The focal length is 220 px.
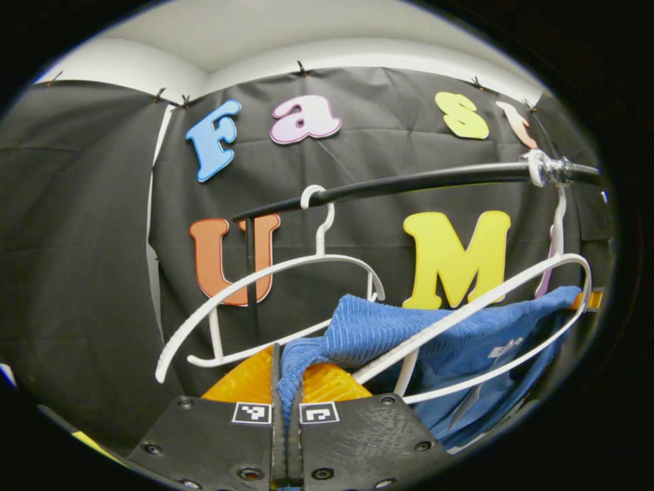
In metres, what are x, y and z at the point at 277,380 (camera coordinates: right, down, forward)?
(-0.021, 0.076, 0.087)

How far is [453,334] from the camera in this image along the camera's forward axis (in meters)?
0.12

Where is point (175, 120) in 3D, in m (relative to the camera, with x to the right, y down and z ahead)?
(-0.580, -0.597, 0.583)

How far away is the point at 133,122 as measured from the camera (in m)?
0.43

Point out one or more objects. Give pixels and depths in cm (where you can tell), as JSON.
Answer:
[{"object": "blue ribbed garment", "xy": [397, 327], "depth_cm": 11.7}, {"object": "empty white hanger", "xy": [267, 273]}, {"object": "black rail", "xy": [411, 181], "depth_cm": 16.8}]

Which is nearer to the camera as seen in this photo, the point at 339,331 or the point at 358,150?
the point at 339,331

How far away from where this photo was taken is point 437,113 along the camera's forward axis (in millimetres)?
496

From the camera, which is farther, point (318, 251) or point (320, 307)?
point (320, 307)

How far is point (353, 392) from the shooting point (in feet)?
0.26

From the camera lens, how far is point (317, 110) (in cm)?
54.0

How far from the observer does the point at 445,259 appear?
0.48 metres

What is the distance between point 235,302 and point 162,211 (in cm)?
42.6

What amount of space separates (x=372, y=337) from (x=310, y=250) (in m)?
0.44

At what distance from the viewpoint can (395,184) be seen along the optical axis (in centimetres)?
17.9

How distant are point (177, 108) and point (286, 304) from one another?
1.00 m

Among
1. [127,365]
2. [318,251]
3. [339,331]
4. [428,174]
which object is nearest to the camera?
[339,331]

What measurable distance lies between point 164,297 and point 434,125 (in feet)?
3.55

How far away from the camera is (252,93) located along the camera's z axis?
0.56 meters
